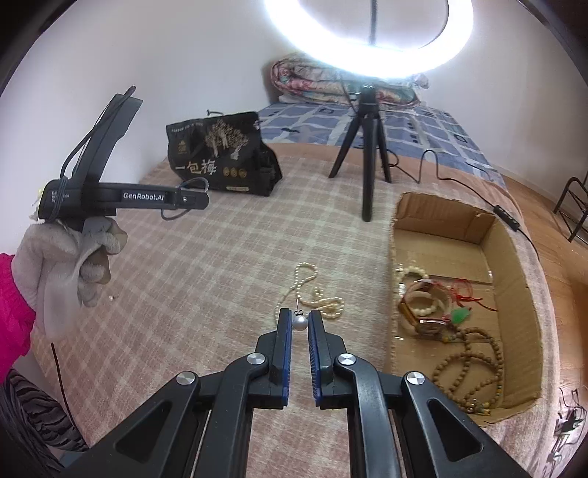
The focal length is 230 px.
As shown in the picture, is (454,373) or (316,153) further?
(316,153)

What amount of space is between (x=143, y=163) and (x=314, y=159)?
1.583 ft

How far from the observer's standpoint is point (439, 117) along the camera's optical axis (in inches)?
33.63

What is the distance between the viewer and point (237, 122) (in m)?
0.304

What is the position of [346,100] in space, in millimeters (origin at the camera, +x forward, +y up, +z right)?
(876, 741, 241)

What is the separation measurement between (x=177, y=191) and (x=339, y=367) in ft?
0.625

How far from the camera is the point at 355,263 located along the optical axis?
10.71 inches

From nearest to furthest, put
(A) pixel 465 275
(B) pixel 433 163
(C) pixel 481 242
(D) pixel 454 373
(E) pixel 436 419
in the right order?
(E) pixel 436 419 < (D) pixel 454 373 < (A) pixel 465 275 < (C) pixel 481 242 < (B) pixel 433 163

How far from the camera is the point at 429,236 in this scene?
0.282 m

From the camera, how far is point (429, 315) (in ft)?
0.694

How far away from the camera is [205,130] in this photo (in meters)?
0.333

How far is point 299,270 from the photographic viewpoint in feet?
0.898

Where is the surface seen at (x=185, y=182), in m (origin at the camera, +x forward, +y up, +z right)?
(0.430, 0.158, -0.239)

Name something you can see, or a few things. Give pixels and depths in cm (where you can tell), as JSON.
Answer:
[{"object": "pearl earring", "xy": [300, 323], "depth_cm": 11.9}, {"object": "cardboard box", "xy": [511, 257]}]

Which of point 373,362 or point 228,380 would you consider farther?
point 373,362

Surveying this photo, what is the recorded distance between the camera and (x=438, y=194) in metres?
0.356

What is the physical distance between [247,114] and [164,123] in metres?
0.437

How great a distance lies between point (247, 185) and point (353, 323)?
284 mm
